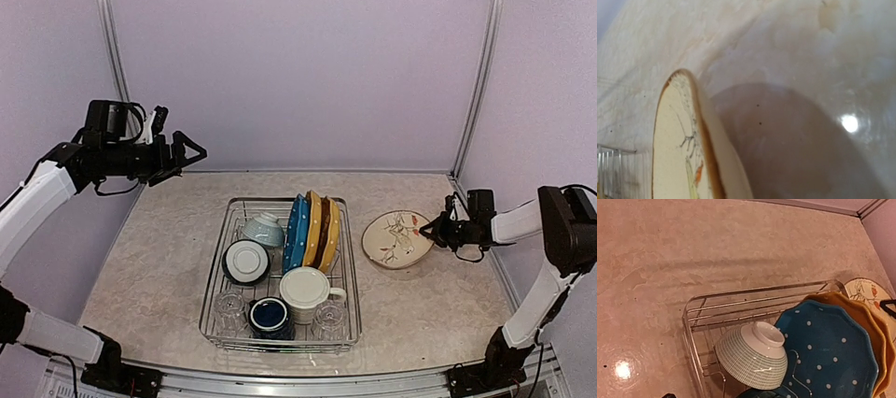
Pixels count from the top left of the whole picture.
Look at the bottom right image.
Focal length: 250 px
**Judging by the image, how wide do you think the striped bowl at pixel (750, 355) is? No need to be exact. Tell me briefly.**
About 4in, judging by the image.

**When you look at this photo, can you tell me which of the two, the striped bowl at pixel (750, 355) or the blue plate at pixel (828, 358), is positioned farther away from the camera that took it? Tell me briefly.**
That would be the blue plate.

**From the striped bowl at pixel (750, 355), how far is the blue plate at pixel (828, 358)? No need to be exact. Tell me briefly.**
About 5in, straight-line.

